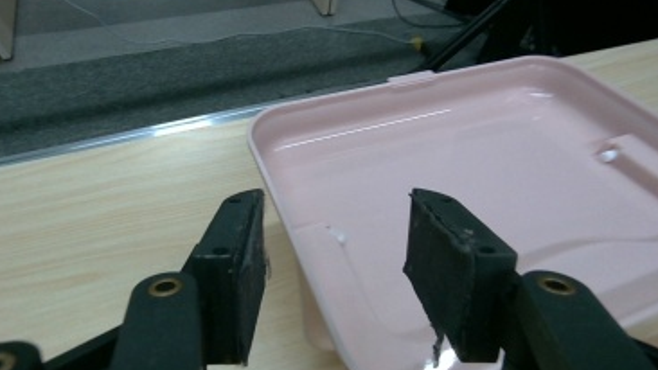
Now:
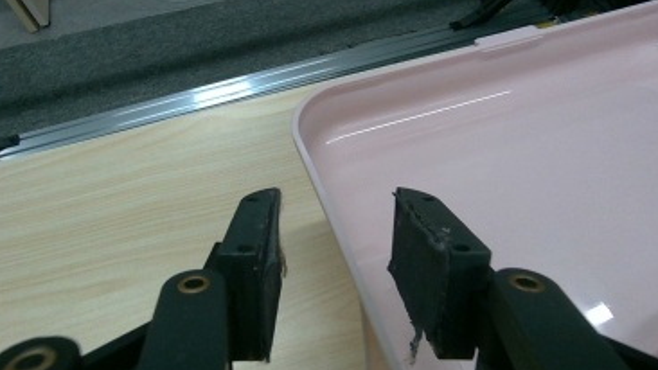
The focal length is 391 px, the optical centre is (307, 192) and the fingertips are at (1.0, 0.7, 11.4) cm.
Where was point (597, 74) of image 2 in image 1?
[482, 106]
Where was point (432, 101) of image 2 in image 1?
[358, 122]
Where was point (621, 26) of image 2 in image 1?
[492, 75]
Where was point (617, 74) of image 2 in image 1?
[497, 107]
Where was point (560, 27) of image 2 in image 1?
[449, 73]
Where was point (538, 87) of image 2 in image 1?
[439, 113]
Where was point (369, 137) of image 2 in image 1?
[310, 146]
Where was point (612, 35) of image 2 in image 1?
[489, 77]
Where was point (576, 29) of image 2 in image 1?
[460, 75]
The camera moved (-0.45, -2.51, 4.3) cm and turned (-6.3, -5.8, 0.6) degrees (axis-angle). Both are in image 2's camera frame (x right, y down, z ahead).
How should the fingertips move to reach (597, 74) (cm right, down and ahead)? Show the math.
Same point in image 1: (482, 106)
Lens distortion: small
With the camera's turn undone = (482, 106) rotated by (6.3, 5.8, -0.6) degrees = (537, 51)
Disparity in x = 537 − 597 = -60 px
Pixels from centre = 537 − 307 = 230 px
Depth = (focal length × move right − pixels from centre × move ahead) ÷ disparity = (391 × (-0.45) − 230 × 4.3) ÷ (-60) = (-175.95 − 989) ÷ (-60) = -1164.95 ÷ (-60) = 19.4 cm
Right of the camera ≈ 14.6 cm
Down from the camera ≈ -5.9 cm
From the fingertips = (right, down, depth) − fingertips = (14.6, -5.9, 19.4) − (1.0, 0.7, 11.4) = (13.6, -6.6, 8.0) cm
If I closed now, would that point be between the fingertips? no
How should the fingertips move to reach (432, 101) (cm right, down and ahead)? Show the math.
Same point in image 1: (358, 122)
Lens distortion: small
With the camera's turn undone = (358, 122) rotated by (6.3, 5.8, -0.6) degrees = (400, 74)
Disparity in x = 400 − 432 = -32 px
Pixels from centre = 400 − 307 = 93 px
Depth = (focal length × move right − pixels from centre × move ahead) ÷ disparity = (391 × (-0.45) − 93 × 4.3) ÷ (-32) = (-175.95 − 399.9) ÷ (-32) = -575.85 ÷ (-32) = 18.0 cm
Right of the camera = (x − centre x) × depth ÷ focal length = (432 − 307) × 18.0 ÷ 391 = 5.8 cm
Down from the camera = (y − centre y) × depth ÷ focal length = (101 − 192) × 18.0 ÷ 391 = -4.2 cm
From the fingertips = (right, down, depth) − fingertips = (5.8, -4.2, 18.0) − (1.0, 0.7, 11.4) = (4.8, -4.9, 6.6) cm
If I closed now, would that point be between the fingertips? no
